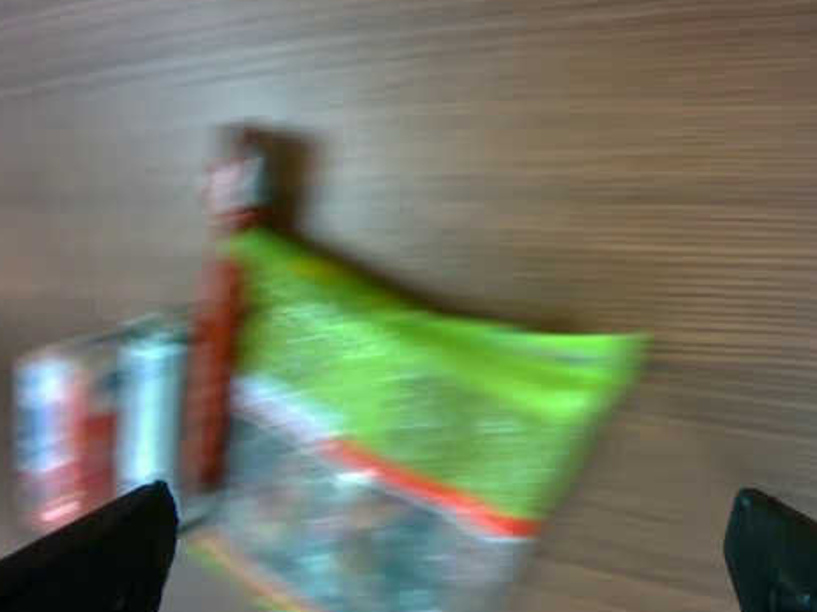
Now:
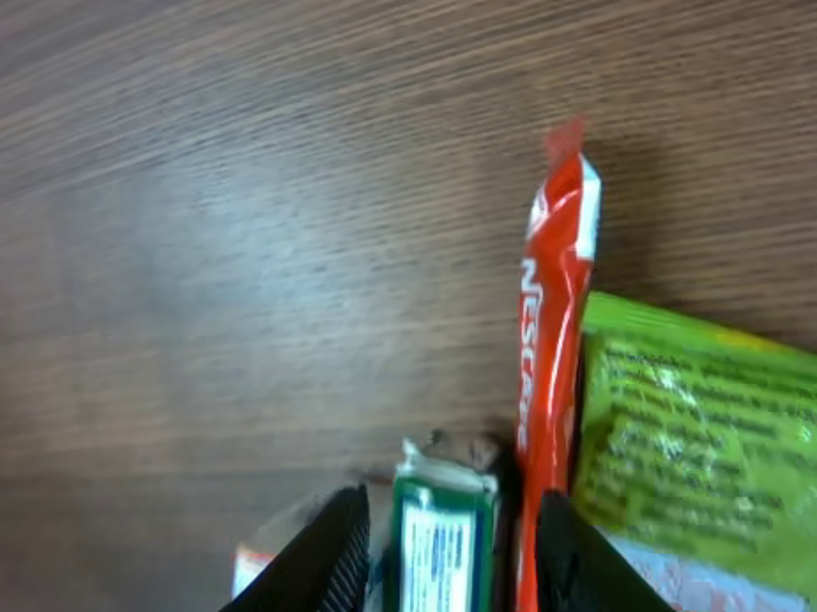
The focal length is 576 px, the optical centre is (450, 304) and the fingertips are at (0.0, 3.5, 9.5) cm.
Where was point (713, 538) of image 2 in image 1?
[300, 370]
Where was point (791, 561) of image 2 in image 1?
[329, 384]
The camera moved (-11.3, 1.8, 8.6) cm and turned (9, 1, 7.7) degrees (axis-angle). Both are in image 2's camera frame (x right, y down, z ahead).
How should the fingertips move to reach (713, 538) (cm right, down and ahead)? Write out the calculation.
Match in image 1: (300, 370)
Lens distortion: small
With the camera's turn undone = (300, 370) rotated by (-9, -1, -7.7) degrees = (301, 486)
Parallax in x = 301 − 713 = -412 px
Pixels from centre = 301 − 450 = -149 px
Depth = (focal length × move right − pixels from centre × move ahead) / parallax = (576 × (-11.3) − (-149) × 8.6) / (-412) = (-6508.8 − (-1281.4)) / (-412) = -5227.4 / (-412) = 12.7 cm
Right of the camera = (x − centre x) × depth / focal length = (713 − 450) × 12.7 / 576 = 5.8 cm
Down from the camera = (y − centre y) × depth / focal length = (538 − 304) × 12.7 / 576 = 5.2 cm
From the fingertips = (right, down, depth) − fingertips = (5.8, 5.2, 12.7) − (0.0, 3.5, 9.5) = (5.8, 1.7, 3.2) cm
If I closed now, would that point be between the fingertips? no
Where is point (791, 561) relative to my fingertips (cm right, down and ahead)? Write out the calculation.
Match in image 1: (329, 384)
Lens distortion: small
With the camera's turn undone = (329, 384) rotated by (-9, -1, -7.7) degrees = (332, 496)
Parallax in x = 332 − 791 = -459 px
Pixels from centre = 332 − 450 = -118 px
Depth = (focal length × move right − pixels from centre × move ahead) / parallax = (576 × (-11.3) − (-118) × 8.6) / (-459) = (-6508.8 − (-1014.8)) / (-459) = -5494 / (-459) = 12.0 cm
Right of the camera = (x − centre x) × depth / focal length = (791 − 450) × 12.0 / 576 = 7.1 cm
Down from the camera = (y − centre y) × depth / focal length = (561 − 304) × 12.0 / 576 = 5.4 cm
From the fingertips = (right, down, depth) − fingertips = (7.1, 5.4, 12.0) − (0.0, 3.5, 9.5) = (7.1, 1.9, 2.5) cm
If I closed now, would that point be between the fingertips? no
